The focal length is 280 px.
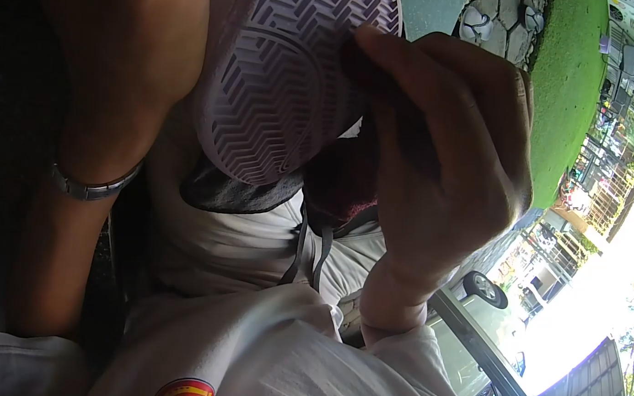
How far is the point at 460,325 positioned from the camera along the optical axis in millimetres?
1126

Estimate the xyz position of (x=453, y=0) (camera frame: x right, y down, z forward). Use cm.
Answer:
(27.7, -38.1, 40.3)

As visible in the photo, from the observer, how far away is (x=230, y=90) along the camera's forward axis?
0.320 ft

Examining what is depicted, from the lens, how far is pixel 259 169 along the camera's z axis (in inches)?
6.09

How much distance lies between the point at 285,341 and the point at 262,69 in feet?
0.82

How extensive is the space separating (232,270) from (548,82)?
177.0 cm

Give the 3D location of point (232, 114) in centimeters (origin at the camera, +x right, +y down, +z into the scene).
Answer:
(-3.4, -3.4, 10.8)

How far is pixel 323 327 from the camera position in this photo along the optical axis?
334 millimetres

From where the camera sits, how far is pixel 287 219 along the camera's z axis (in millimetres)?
330

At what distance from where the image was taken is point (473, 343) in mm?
1101

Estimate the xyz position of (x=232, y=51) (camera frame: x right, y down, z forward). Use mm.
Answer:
(-28, -50, 84)

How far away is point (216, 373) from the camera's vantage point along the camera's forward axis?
16.3 centimetres

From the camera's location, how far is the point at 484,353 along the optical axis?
1.06m

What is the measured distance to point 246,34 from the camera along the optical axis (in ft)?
0.27
